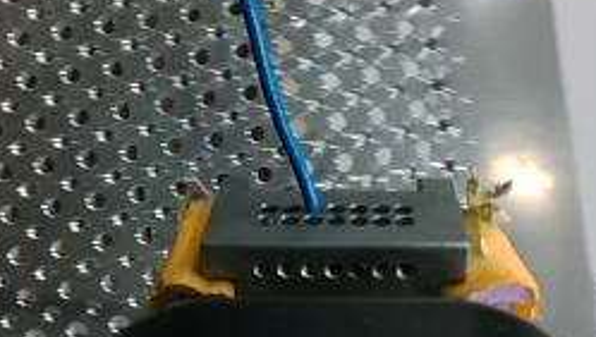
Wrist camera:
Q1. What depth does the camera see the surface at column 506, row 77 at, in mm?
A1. 350 millimeters

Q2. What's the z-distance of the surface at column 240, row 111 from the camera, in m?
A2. 0.349 meters

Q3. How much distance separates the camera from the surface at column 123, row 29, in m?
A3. 0.346 meters

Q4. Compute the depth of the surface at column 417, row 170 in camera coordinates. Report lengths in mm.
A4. 349 millimeters

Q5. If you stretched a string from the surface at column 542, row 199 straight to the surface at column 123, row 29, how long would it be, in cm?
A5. 21.9 centimeters

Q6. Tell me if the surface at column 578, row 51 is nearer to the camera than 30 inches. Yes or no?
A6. yes

